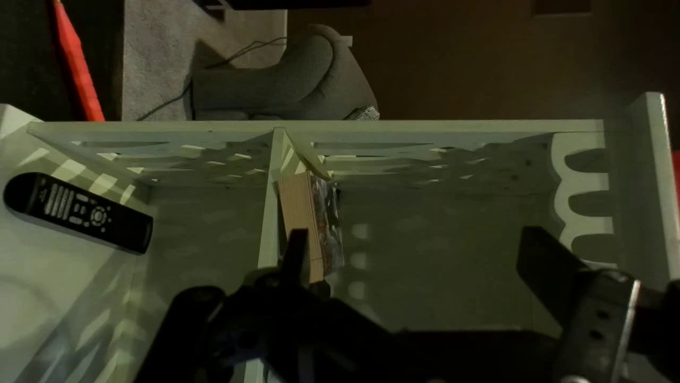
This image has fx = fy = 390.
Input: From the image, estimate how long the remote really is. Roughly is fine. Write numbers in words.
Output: twenty-two centimetres
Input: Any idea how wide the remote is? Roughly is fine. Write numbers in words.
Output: five centimetres
